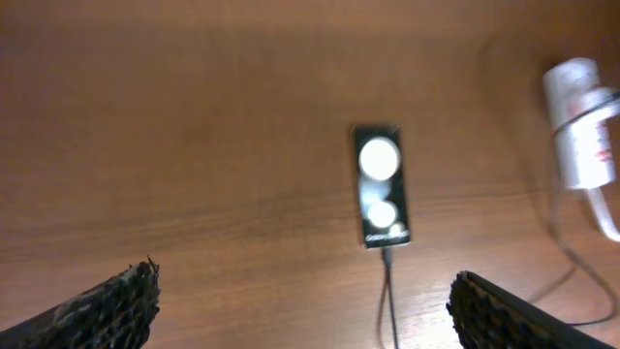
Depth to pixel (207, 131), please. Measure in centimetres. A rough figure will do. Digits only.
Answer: 39
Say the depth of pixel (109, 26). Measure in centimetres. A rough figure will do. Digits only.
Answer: 37
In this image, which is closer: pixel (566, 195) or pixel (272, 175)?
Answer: pixel (272, 175)
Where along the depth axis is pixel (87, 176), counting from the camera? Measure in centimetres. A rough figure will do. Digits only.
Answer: 35
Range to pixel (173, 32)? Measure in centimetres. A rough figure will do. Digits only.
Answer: 39
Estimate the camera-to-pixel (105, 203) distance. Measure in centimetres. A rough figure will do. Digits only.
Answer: 35
